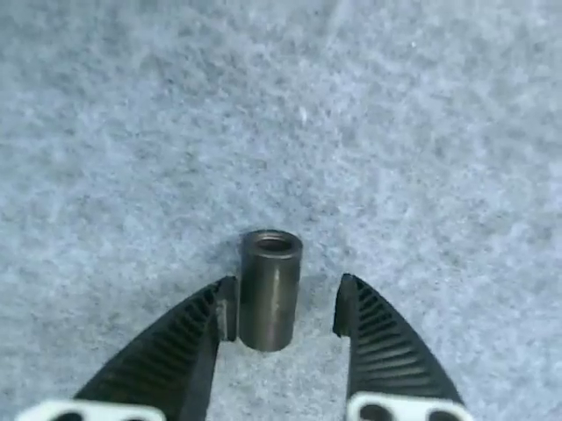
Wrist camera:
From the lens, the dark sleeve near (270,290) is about 11cm away.
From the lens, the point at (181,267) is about 12cm away.
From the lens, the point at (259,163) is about 11cm away.
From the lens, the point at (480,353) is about 14cm away.
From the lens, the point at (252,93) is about 11cm away.
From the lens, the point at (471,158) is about 12cm away.
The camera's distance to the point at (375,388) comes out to 8cm.
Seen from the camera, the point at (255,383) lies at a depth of 14cm.
